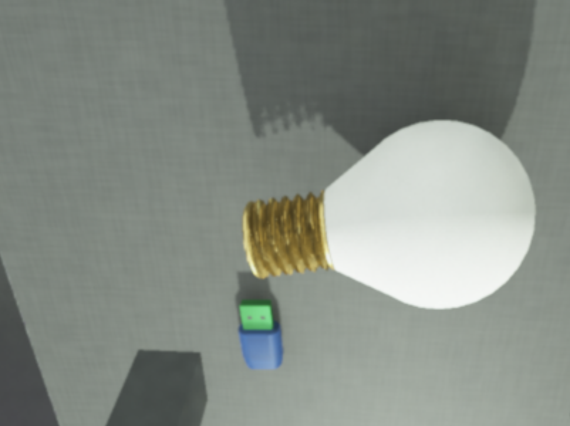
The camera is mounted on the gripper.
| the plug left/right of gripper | left |
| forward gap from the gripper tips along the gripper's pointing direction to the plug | 8.4 cm |
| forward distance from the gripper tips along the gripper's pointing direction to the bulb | 4.4 cm |
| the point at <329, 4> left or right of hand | left |
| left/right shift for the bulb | right by 0.5 cm |
